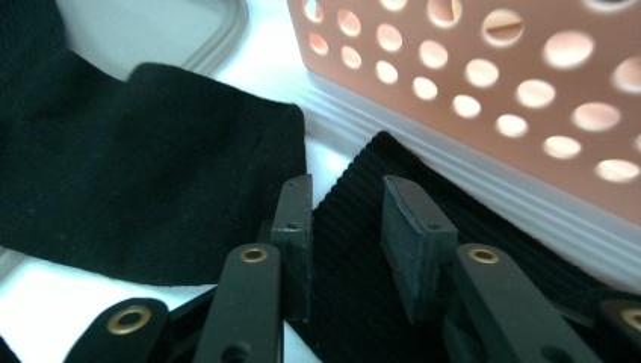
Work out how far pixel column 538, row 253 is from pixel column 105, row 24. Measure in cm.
It's about 22.8 cm.

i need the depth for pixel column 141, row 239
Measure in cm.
Estimated at 10.1 cm.

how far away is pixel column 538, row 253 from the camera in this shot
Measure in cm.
Estimated at 9.6 cm.

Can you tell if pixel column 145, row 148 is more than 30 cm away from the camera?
Nope.

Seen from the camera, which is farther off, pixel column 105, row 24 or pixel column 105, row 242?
Pixel column 105, row 24.

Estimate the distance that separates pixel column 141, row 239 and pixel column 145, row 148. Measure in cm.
3.4 cm or so.

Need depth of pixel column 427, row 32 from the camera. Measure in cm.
Looks like 9.3 cm.

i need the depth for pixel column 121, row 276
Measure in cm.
It's 9.7 cm away.

